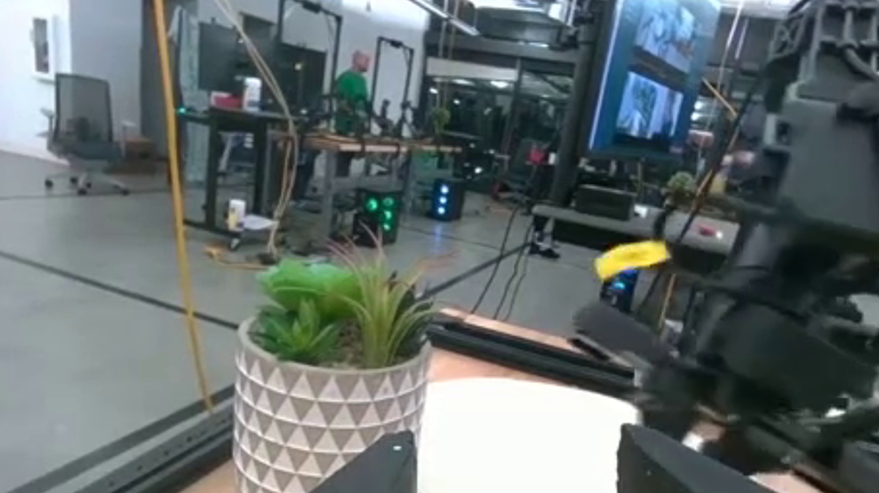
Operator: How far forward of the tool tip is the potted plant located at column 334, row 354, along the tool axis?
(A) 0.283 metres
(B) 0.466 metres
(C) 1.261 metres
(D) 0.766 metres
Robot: A
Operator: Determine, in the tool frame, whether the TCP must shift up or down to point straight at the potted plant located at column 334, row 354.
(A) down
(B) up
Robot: A
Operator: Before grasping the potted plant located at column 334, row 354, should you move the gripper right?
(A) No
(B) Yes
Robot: A
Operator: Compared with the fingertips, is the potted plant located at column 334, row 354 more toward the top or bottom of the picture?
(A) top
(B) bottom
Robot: A
